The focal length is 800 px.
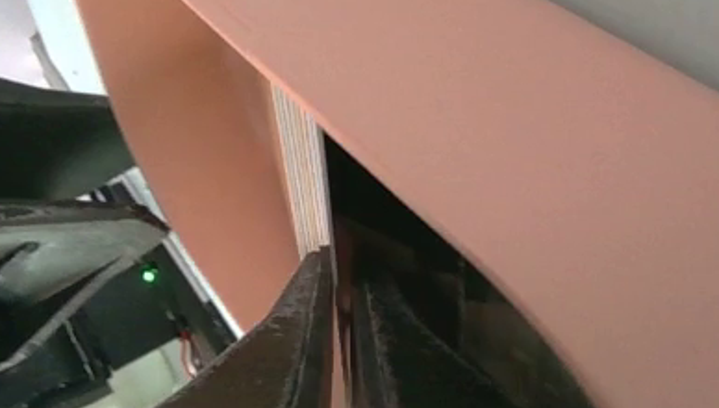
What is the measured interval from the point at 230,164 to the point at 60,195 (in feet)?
0.24

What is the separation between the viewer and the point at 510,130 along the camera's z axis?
0.09m

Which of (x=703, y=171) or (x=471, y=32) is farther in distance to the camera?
(x=471, y=32)

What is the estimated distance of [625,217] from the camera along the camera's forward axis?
0.08 metres

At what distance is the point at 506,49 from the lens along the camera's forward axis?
0.327 ft

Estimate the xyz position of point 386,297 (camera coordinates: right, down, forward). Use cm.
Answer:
(0.4, 1.3, 11.5)

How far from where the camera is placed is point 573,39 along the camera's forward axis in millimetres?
101

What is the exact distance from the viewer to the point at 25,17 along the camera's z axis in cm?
72.0

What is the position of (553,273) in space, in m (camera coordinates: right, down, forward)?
(0.018, 0.006, 0.074)

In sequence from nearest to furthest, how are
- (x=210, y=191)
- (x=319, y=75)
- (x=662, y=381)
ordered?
(x=662, y=381) < (x=319, y=75) < (x=210, y=191)

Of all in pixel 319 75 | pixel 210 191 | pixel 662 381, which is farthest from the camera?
pixel 210 191

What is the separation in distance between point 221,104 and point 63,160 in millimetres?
61

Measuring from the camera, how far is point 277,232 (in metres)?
0.23

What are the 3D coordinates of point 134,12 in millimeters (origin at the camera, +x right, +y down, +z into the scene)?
(-57, -48, 198)

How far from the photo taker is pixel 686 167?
0.271 ft

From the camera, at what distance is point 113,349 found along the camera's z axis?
544mm

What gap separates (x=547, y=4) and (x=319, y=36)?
32 mm

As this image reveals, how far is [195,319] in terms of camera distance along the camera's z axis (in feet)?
1.79

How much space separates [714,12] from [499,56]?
25 millimetres

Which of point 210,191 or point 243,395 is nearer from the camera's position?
point 243,395

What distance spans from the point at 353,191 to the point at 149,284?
0.45m

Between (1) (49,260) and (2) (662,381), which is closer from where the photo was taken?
(2) (662,381)

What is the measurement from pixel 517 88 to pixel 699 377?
0.04 meters
